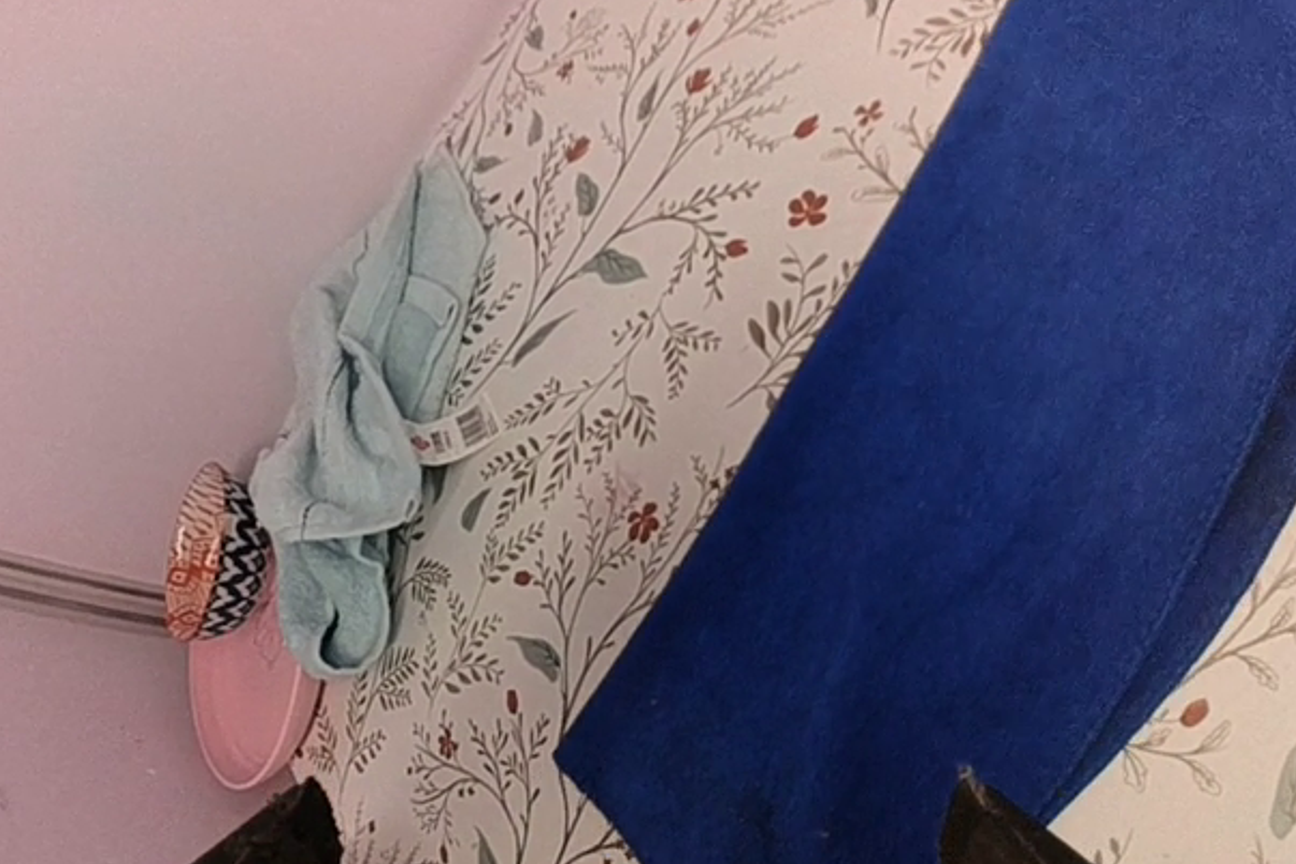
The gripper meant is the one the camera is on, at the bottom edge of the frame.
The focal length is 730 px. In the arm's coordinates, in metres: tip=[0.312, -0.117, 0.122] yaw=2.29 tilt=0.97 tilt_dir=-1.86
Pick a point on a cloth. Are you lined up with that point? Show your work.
Cloth: pixel (1019, 480)
Where the gripper would land if lowered vertically: (901, 762)
Error right in the image ≈ 0.041 m
Error up in the image ≈ 0.072 m
Image right, in the arm's axes = (cos(yaw), sin(yaw)) = (cos(2.29), sin(2.29)) = (-0.659, 0.752)
Image up, in the arm's axes = (-sin(yaw), cos(yaw)) = (-0.752, -0.659)
Move = error right × image right + error up × image up = 0.041 × (-0.659, 0.752) + 0.072 × (-0.752, -0.659) = (-0.081, -0.017) m
Goal = tip + move = (0.312, -0.117) + (-0.081, -0.017) = (0.231, -0.134) m
Length of the move = √((-0.081)² + (-0.017)²) = 0.083 m
Lined up (within 0.02 m)? 0.083 ≥ 0.02, so no
